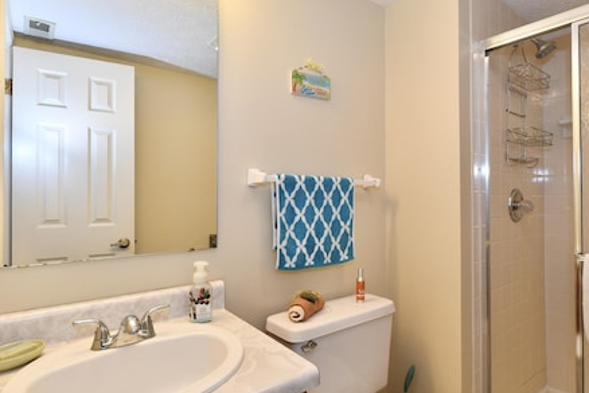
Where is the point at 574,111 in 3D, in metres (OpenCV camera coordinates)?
(1.12, -0.34, 1.30)

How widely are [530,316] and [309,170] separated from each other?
5.06 feet

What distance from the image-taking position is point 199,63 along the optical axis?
1269 millimetres

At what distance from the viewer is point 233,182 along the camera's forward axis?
1.32 meters

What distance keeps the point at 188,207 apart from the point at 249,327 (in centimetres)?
45

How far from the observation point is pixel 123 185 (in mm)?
1150

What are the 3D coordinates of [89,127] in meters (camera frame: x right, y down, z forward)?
(-0.58, -0.20, 1.10)

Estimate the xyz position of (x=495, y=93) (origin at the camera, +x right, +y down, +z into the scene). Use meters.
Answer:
(0.97, -0.49, 1.62)

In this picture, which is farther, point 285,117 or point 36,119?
point 285,117

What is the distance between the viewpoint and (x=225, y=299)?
4.25 ft

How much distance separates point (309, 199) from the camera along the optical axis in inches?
54.5

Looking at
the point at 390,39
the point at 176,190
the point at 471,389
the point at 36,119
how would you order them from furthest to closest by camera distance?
1. the point at 390,39
2. the point at 471,389
3. the point at 176,190
4. the point at 36,119

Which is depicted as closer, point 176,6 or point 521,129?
point 176,6

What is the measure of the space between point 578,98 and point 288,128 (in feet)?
3.78

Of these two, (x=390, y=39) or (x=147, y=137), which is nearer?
(x=147, y=137)

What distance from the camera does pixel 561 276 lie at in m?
1.98

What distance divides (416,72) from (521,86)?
0.67 metres

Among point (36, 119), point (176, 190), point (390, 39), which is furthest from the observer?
point (390, 39)

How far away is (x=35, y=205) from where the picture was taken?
1.04 m

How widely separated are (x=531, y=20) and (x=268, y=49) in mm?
1542

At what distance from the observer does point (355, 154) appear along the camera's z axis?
1.65 metres

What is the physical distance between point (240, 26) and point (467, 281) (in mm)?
1374

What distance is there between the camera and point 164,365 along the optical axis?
0.99 metres
